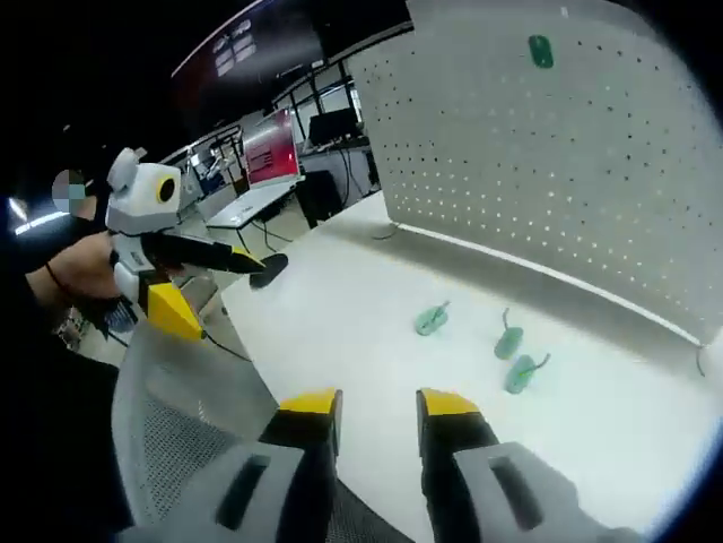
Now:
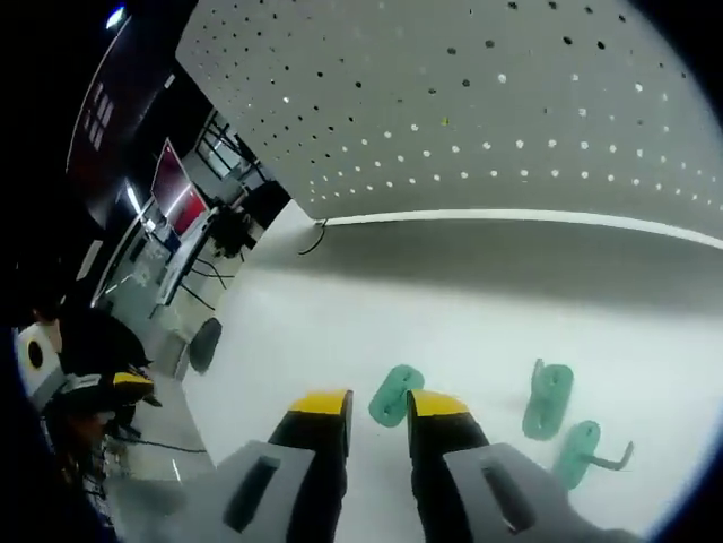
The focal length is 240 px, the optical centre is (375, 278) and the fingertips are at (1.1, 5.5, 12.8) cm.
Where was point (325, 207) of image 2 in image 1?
[407, 216]
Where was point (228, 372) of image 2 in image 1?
[284, 300]
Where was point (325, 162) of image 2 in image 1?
[423, 190]
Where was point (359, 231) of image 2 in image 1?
[423, 239]
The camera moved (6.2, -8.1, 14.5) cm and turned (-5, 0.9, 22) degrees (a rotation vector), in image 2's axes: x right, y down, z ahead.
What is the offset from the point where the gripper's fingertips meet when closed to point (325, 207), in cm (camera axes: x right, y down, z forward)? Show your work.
Same point in image 1: (407, 216)
Lens distortion: small
Without the rotation = (407, 216) rotated by (5, -0.9, -22) degrees = (374, 187)
Shift in x = 374 - 325 = 49 px
Pixels from centre = 374 - 375 = -1 px
Depth = (focal length · move right - pixels from centre · move ahead) / shift = (240 · 6.2 - (-1) · 14.5) / 49 = (1488 - (-14.5)) / 49 = 1502.5 / 49 = 30.7 cm
Right of the camera ≈ -6.6 cm
Down from the camera ≈ -9.4 cm
From the fingertips = (right, down, depth) - fingertips = (-6.6, -9.4, 30.7) - (1.1, 5.5, 12.8) = (-7.7, -14.9, 17.9) cm
Between the fingers? no
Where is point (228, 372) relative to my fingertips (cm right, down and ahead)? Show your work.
Same point in image 1: (284, 300)
Lens distortion: too large to triangulate
Depth ≈ 26.7 cm
Right of the camera ≈ -20.3 cm
Down from the camera ≈ 13.1 cm
From the fingertips = (right, down, depth) - fingertips = (-20.3, 13.1, 26.7) - (1.1, 5.5, 12.8) = (-21.4, 7.6, 13.9) cm
Between the fingers? no
